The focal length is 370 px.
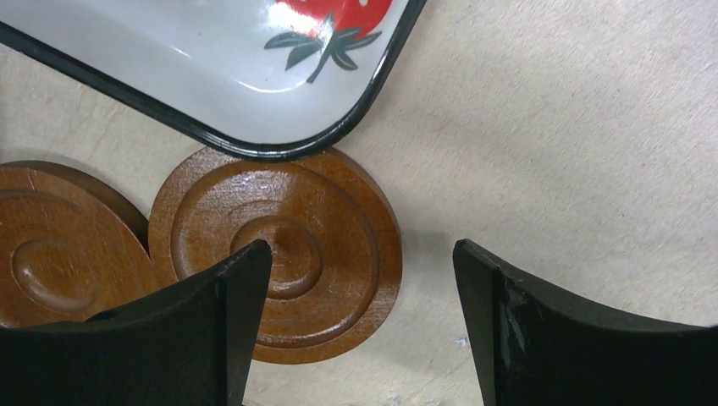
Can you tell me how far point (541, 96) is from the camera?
13.6cm

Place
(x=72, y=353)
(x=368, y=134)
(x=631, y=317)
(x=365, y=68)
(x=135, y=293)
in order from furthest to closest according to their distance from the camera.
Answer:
(x=135, y=293) → (x=368, y=134) → (x=365, y=68) → (x=631, y=317) → (x=72, y=353)

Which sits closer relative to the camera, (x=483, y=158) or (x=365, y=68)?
(x=365, y=68)

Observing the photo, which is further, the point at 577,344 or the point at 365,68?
the point at 365,68

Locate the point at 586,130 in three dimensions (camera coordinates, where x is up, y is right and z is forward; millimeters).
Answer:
(30, 84, 140)

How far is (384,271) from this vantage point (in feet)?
0.52

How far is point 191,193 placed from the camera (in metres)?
0.15

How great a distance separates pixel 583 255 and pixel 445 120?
86 millimetres

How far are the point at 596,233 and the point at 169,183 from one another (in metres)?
0.18

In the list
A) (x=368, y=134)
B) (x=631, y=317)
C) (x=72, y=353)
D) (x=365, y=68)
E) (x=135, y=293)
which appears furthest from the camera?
(x=135, y=293)

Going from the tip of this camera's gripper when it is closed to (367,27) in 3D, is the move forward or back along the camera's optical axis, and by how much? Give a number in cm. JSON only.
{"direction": "back", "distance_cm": 2.6}

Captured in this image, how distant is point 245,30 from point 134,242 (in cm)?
10.2

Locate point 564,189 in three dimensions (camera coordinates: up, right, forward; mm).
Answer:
(8, 81, 149)

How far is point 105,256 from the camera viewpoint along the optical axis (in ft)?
0.54

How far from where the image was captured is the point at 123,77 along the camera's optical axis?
0.13m

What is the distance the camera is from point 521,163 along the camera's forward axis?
0.15m

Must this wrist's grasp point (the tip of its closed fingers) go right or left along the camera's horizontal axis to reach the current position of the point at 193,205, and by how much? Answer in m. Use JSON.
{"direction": "left", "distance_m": 0.070}

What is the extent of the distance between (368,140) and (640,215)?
0.12m

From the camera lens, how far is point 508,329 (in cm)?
9.4

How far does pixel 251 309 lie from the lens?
125mm

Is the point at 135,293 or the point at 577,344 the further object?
the point at 135,293

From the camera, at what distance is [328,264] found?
0.525 ft

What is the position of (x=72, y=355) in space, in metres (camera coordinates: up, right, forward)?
(-0.020, -0.040, 0.050)

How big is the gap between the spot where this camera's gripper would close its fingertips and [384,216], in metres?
0.01

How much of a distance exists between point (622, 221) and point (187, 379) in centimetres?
16.6

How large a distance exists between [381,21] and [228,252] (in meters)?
0.11

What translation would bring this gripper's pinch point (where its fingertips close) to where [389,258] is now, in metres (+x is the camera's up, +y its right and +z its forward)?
(-0.006, 0.011, 0.007)
